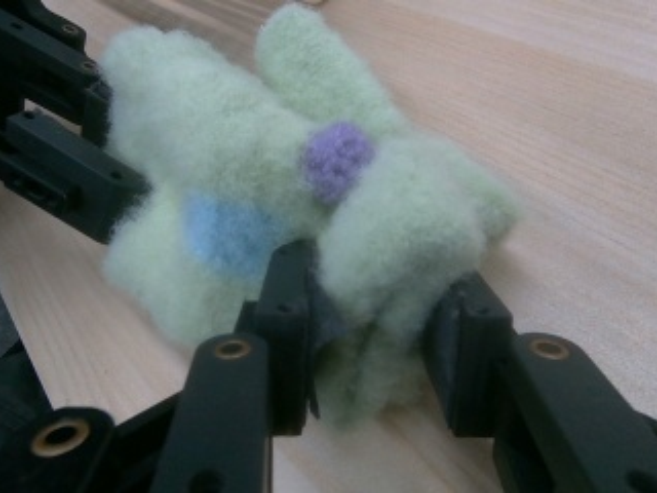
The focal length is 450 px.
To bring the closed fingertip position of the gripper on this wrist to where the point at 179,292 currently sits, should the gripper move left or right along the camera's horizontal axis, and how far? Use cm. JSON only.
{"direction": "left", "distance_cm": 3.8}

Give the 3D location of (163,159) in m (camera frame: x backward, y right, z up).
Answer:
(-0.096, -0.036, 0.019)

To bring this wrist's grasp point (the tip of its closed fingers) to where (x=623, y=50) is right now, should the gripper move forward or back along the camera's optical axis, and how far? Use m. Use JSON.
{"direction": "forward", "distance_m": 0.022}

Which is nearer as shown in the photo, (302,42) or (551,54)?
(302,42)

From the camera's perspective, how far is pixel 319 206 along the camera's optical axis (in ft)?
0.29

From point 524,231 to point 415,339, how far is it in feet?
0.18

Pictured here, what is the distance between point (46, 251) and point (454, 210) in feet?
0.57

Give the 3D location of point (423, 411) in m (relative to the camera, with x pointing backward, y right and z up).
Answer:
(-0.103, 0.022, -0.038)

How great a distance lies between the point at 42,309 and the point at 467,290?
162mm

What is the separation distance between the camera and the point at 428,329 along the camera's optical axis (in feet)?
0.27

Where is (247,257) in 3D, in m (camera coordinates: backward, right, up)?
(-0.091, -0.017, -0.002)

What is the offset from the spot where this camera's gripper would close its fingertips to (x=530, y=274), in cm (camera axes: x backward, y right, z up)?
(-0.2, 4.4, -0.1)

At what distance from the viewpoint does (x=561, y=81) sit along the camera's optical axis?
0.448ft

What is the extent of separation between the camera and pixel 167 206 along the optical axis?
0.10m

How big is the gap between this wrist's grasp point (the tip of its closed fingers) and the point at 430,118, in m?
0.07

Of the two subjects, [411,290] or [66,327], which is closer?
[411,290]

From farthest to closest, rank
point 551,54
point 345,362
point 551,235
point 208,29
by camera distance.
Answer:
point 208,29
point 551,54
point 551,235
point 345,362

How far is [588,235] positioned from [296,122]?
0.08 m

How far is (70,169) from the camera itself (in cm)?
9.6

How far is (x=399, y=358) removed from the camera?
8.5 cm

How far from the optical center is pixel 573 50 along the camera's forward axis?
0.14 meters

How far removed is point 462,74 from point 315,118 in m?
0.08

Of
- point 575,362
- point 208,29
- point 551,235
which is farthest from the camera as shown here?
point 208,29

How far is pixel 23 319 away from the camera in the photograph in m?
0.17

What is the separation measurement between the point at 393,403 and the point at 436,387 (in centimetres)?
2.0

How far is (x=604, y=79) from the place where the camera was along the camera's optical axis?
0.432 ft

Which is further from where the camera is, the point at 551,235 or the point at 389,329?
the point at 551,235
